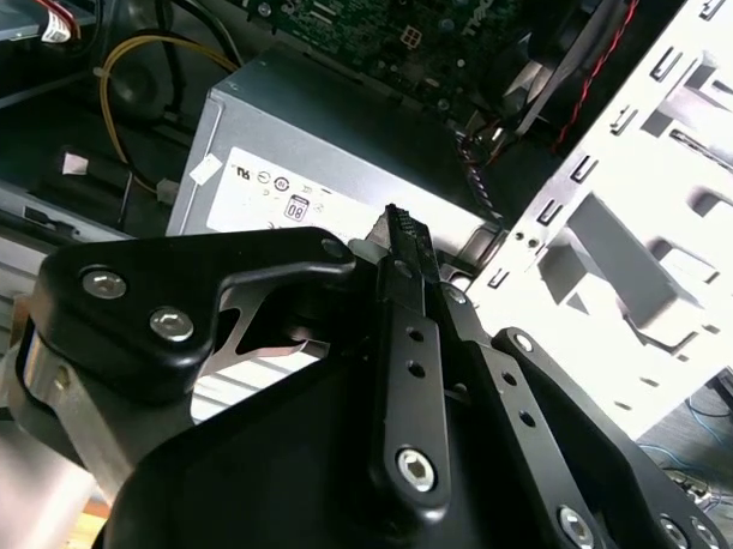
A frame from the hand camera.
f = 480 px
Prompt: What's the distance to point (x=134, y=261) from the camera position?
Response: approximately 0.083 meters

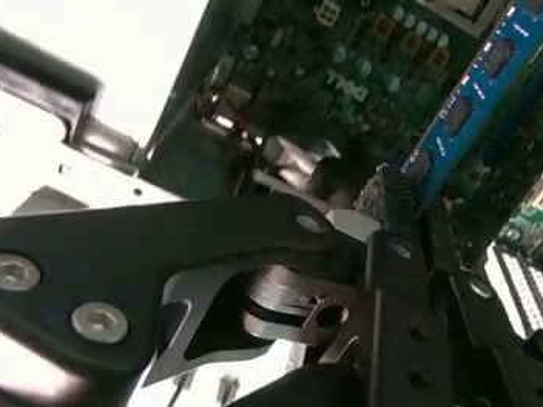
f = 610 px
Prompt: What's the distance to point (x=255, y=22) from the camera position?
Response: approximately 0.354 meters

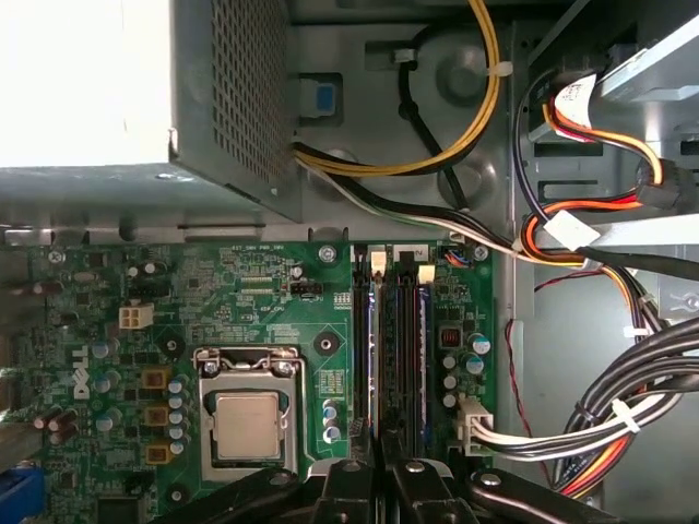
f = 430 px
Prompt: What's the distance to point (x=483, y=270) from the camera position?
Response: approximately 0.206 meters

